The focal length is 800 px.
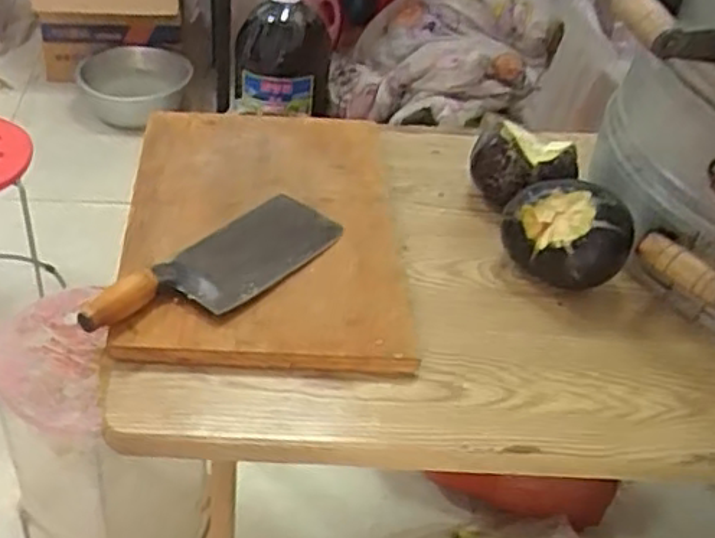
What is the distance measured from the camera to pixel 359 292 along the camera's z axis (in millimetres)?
915

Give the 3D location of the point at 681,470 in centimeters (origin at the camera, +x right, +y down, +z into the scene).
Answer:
(30.4, 19.6, 81.5)

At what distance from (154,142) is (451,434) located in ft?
1.967

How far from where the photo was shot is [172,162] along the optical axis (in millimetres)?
1080

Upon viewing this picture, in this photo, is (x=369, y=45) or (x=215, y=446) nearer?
(x=215, y=446)

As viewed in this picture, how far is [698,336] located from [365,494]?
30.13 inches

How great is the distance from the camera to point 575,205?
94.2cm

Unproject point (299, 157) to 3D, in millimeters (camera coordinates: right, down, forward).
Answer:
(-79, -143, 1064)

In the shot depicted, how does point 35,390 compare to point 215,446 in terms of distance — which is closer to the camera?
point 215,446

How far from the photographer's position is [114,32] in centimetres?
245.2

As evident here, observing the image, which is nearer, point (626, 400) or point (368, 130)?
point (626, 400)

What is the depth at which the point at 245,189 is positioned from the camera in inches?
41.28

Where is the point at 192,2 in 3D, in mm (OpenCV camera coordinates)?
(-510, -809, 2481)

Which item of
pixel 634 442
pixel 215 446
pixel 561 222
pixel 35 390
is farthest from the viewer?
pixel 35 390

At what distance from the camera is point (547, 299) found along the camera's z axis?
960 mm

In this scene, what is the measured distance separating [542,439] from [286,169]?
18.61 inches

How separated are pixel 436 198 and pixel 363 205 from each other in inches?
3.81

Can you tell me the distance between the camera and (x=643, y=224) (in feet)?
3.226

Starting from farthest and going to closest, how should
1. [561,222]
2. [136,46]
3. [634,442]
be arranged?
[136,46] > [561,222] > [634,442]

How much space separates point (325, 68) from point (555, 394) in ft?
5.002

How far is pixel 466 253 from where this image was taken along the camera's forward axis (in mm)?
1012

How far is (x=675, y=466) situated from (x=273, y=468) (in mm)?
866

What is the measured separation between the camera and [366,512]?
1.487 metres
